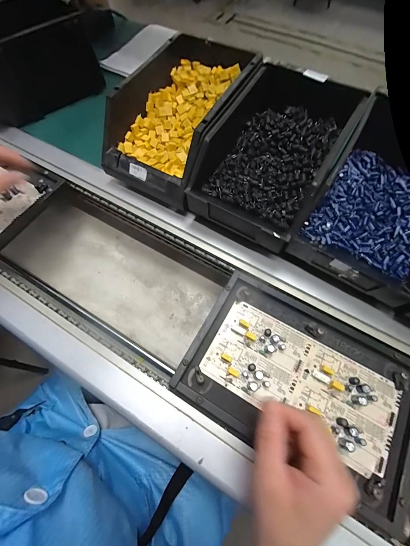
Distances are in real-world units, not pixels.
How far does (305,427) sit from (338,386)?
10.5 centimetres

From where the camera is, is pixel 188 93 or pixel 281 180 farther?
pixel 188 93

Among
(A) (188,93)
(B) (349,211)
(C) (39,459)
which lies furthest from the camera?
(A) (188,93)

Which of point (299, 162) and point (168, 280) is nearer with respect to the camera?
point (299, 162)

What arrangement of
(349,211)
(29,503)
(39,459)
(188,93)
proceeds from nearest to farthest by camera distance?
(29,503), (39,459), (349,211), (188,93)

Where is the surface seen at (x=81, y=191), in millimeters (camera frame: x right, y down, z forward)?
(-217, -142, 416)

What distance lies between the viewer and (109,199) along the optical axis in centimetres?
39.0

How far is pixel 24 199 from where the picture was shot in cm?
39.6

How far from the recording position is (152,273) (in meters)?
0.457

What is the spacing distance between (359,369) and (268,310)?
0.405ft

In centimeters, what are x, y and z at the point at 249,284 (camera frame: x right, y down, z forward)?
(6.0, 1.5, 32.5)

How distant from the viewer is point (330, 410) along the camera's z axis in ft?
0.874

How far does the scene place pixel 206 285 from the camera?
1.470ft

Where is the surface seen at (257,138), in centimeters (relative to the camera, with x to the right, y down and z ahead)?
(8.1, -20.6, 36.4)

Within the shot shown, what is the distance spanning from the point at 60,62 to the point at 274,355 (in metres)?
0.642

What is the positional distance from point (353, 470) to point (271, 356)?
5.26 inches

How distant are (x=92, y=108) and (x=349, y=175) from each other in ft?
1.610

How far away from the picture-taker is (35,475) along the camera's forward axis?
9.35 inches

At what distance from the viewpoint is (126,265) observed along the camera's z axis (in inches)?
18.31

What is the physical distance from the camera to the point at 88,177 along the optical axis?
405 mm

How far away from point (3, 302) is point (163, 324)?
224 mm

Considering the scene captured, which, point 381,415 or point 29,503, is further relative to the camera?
point 381,415

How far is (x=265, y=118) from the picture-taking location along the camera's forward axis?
0.369 m
